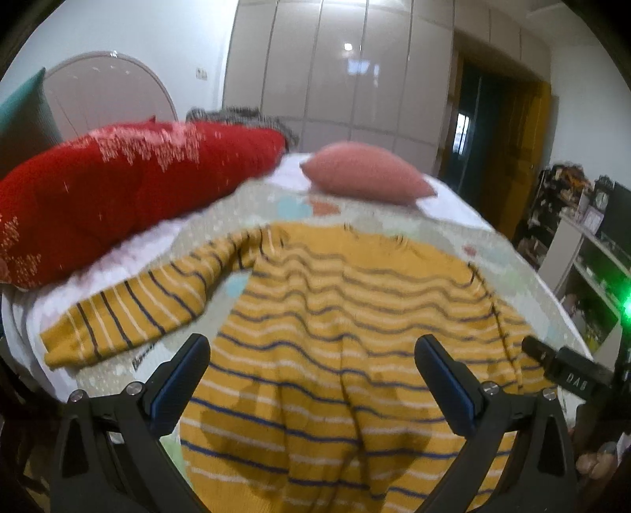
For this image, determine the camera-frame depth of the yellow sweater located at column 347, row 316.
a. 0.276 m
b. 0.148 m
a
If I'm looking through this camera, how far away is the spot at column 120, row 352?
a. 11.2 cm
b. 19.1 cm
b
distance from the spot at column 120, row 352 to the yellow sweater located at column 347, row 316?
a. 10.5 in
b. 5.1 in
a
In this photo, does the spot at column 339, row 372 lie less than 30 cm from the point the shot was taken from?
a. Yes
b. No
a
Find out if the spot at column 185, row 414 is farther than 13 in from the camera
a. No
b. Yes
a
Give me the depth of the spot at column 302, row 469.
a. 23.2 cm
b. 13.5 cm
b
